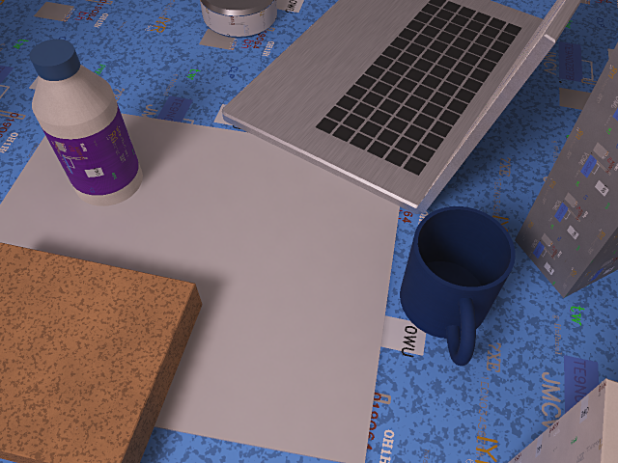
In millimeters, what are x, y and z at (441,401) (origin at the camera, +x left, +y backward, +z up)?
(-96, -407, -123)

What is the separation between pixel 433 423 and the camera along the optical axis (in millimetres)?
398

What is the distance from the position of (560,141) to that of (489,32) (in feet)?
0.536

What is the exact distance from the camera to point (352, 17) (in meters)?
0.650

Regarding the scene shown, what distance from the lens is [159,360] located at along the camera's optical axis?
38.8 centimetres

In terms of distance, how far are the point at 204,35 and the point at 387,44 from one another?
20.6cm

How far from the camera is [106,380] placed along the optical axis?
38.0 cm

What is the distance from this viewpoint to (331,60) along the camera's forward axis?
1.990ft

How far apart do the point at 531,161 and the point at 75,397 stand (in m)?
0.436

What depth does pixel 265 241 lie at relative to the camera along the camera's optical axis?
0.485 metres

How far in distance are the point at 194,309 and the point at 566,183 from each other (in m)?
0.287

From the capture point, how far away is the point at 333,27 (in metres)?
0.639

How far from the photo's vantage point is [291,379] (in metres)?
0.415

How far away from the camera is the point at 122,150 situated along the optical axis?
475mm

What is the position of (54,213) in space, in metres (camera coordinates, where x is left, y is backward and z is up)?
(0.218, -0.502, 0.015)

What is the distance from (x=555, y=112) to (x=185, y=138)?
14.77 inches

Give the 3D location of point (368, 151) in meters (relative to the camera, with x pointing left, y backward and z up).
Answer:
(-0.055, -0.530, 0.074)
